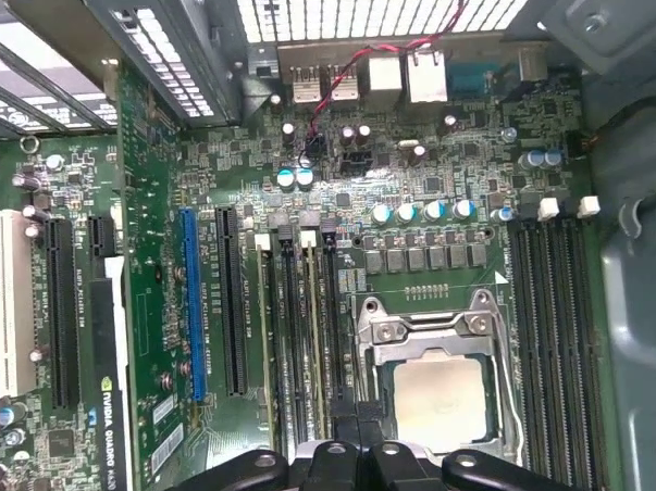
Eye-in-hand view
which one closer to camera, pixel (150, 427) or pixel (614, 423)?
Pixel (150, 427).

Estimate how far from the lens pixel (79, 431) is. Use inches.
8.0 inches.

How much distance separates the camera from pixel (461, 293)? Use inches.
8.5 inches.

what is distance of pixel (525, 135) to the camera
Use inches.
8.8 inches.

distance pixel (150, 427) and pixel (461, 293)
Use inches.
5.9 inches.

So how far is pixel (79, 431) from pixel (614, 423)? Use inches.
10.3 inches.

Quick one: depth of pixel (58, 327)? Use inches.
8.0 inches.

